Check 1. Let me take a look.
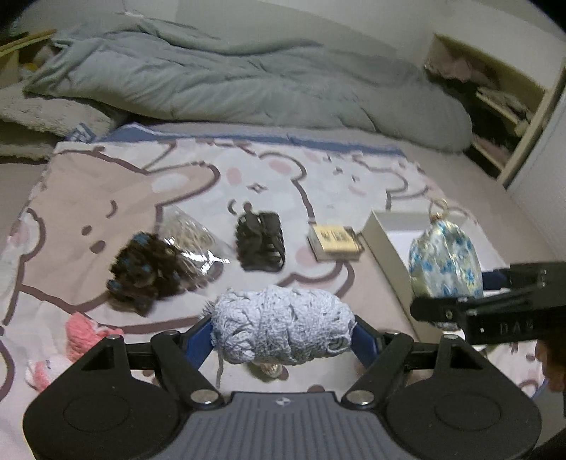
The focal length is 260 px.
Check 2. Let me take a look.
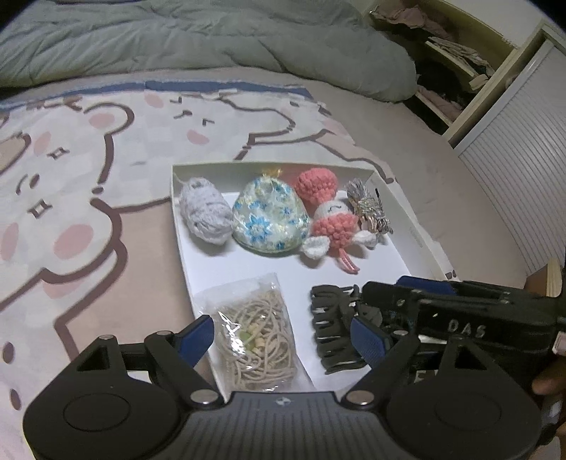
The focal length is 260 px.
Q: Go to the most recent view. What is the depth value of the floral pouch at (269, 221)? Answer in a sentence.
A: Looking through the camera, the floral pouch at (269, 221) is about 11.2 inches away.
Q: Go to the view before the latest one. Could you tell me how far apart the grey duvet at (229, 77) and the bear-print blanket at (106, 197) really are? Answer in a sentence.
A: Measured point to point, the grey duvet at (229, 77) and the bear-print blanket at (106, 197) are 20.6 inches apart.
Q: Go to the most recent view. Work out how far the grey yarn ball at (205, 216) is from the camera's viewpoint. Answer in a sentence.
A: From the lens, the grey yarn ball at (205, 216) is about 9.6 inches away.
